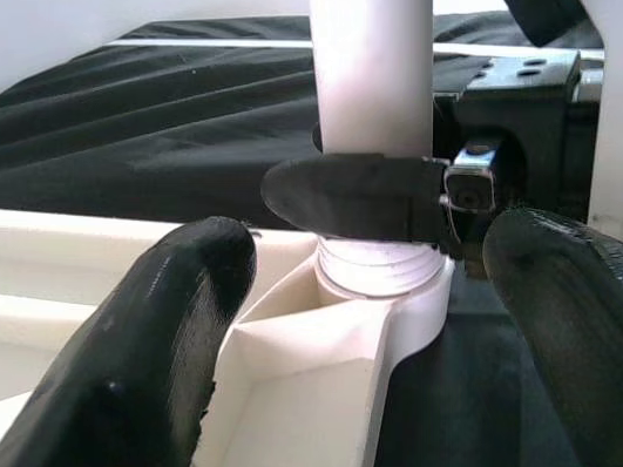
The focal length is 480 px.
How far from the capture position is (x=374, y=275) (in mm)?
167

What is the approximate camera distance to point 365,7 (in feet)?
0.398

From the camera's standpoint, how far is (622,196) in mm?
108

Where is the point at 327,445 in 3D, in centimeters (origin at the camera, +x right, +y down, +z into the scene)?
(0.5, 6.7, 15.5)

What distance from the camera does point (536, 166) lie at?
11.8 centimetres

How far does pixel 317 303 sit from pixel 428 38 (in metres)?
0.105

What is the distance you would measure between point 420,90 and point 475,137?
2.1 cm

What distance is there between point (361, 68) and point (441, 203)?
0.140ft

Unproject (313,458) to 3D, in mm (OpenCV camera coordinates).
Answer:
(1, 70, 152)

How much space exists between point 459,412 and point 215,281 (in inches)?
4.76

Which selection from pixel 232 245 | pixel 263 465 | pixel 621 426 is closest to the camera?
pixel 621 426

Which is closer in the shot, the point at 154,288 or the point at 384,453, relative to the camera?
the point at 154,288

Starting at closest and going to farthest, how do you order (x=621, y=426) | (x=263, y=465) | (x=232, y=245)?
(x=621, y=426) < (x=232, y=245) < (x=263, y=465)

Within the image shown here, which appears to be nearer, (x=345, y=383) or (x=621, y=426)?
(x=621, y=426)

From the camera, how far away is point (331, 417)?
0.530ft

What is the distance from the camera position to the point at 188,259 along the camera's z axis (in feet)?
0.249

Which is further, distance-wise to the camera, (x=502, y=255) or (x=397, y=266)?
(x=397, y=266)

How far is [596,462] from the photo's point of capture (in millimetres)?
67

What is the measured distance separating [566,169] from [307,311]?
4.16 inches

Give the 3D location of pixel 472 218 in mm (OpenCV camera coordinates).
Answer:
(40, -4, 118)

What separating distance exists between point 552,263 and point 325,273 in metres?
0.112

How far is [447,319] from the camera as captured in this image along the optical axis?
0.659 ft

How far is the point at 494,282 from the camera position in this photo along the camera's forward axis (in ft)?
0.319
